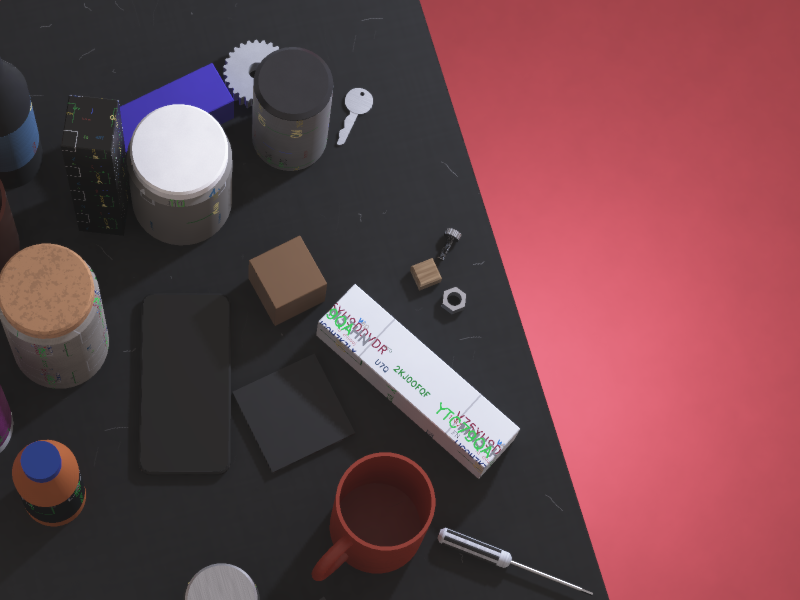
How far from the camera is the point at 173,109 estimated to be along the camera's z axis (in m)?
1.632

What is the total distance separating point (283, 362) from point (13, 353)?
0.742ft

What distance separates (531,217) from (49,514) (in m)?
1.084

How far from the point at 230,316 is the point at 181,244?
0.077 m

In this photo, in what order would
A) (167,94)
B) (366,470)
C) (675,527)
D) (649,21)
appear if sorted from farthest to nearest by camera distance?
(649,21) > (675,527) > (167,94) > (366,470)

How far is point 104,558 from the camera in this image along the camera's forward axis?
163.6 cm

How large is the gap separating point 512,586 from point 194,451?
28.7 centimetres

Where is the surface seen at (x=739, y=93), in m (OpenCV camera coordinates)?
(0.445, -0.271, 2.620)

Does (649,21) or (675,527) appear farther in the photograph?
(649,21)

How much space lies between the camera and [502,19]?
2625 mm

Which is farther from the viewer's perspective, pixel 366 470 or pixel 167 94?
pixel 167 94

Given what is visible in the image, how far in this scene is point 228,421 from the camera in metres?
1.672

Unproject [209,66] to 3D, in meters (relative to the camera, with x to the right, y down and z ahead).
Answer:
(-0.165, -0.202, 1.734)

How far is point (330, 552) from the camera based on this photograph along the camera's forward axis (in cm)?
156.4

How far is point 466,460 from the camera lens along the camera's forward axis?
5.461ft

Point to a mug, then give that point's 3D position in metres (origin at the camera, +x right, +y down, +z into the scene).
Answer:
(378, 515), at (-0.018, 0.179, 1.661)

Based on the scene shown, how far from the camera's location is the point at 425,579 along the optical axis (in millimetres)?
1652

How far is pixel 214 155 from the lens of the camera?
1.623 metres

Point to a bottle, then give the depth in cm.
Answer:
(49,482), 153.9 cm
